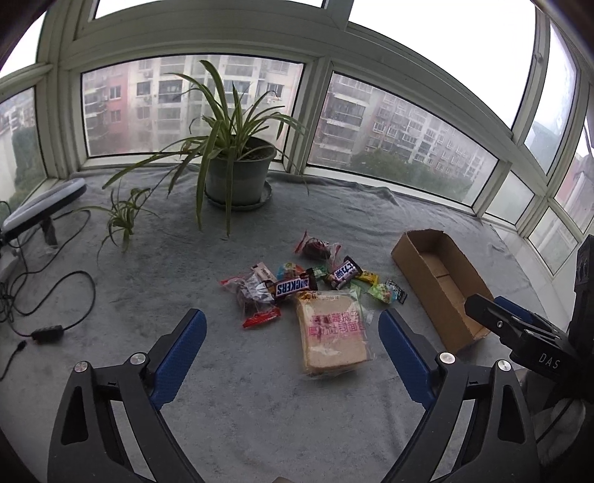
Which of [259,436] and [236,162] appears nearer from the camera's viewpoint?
[259,436]

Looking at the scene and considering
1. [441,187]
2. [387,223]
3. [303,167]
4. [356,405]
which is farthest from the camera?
[441,187]

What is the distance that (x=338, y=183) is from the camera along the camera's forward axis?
627mm

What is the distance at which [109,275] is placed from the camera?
0.273 meters

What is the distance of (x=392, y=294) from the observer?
0.353 metres

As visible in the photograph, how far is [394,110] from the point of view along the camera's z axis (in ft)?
1.722

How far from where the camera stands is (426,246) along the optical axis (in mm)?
480

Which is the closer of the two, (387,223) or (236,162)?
(236,162)

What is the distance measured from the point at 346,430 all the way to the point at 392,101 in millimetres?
731

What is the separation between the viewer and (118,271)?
11.18 inches

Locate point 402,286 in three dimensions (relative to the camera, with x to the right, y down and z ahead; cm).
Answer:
(21.1, 7.5, 39.7)

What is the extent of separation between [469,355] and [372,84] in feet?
2.162

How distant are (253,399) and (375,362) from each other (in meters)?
0.173

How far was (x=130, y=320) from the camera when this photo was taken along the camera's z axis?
0.789ft

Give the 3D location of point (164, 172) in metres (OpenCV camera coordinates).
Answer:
(-0.329, -0.193, 0.500)

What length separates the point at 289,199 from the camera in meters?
0.519

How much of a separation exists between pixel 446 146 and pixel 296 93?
550 millimetres

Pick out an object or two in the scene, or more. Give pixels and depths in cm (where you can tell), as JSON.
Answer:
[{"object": "ring light", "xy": [45, 208]}, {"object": "grey cloth", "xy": [260, 409], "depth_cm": 21.0}, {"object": "empty open cardboard box", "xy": [442, 286]}, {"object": "potted spider plant", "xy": [238, 175]}, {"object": "wrapped bread slice pack", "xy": [332, 333], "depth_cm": 26.8}]
